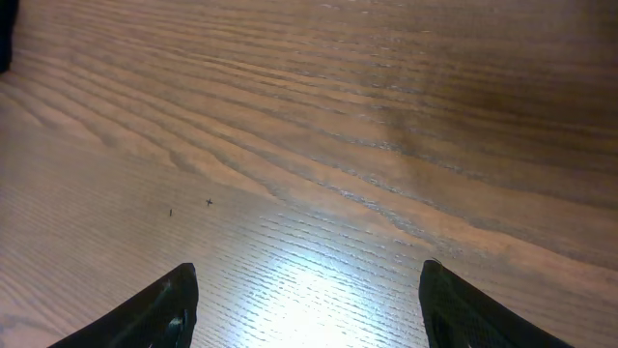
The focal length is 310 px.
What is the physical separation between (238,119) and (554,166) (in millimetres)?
202

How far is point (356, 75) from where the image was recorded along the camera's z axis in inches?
8.24

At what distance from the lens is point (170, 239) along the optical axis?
0.253 m

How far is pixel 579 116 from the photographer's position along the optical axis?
0.168 metres

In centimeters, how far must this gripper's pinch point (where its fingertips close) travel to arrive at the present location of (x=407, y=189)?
12.1

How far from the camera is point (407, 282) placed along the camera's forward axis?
0.631 feet

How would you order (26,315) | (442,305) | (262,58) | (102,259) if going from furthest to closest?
(26,315), (102,259), (262,58), (442,305)

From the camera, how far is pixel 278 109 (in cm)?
22.7

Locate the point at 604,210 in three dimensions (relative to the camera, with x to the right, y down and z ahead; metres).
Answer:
(0.156, 0.020, 0.162)

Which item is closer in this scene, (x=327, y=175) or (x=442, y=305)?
(x=442, y=305)

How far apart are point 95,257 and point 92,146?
0.333 feet

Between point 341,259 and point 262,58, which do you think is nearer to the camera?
point 341,259

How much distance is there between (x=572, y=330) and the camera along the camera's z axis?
16.4 cm

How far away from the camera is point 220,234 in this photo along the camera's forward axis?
0.238 m

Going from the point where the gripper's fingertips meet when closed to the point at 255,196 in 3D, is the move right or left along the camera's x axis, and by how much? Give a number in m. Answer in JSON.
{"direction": "left", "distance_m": 0.037}

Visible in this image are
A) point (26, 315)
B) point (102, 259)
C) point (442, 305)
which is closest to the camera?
point (442, 305)

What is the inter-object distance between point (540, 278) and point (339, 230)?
11.5cm

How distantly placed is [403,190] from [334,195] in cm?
4.4

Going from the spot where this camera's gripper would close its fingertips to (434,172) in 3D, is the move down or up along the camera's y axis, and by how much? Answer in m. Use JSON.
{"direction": "up", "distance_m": 0.035}

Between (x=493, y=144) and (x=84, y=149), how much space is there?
33.6 cm

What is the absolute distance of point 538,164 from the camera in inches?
6.80

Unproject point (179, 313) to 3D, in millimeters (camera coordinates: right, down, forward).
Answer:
(-34, 38, 84)

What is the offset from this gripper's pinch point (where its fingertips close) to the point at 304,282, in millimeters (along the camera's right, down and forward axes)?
(-1, 40, 119)

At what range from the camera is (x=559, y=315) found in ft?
0.545

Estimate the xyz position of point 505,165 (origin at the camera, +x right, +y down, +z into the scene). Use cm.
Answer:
(11.4, -0.4, 17.8)

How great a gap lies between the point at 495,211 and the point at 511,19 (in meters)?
0.112

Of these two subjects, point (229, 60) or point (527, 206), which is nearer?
point (527, 206)
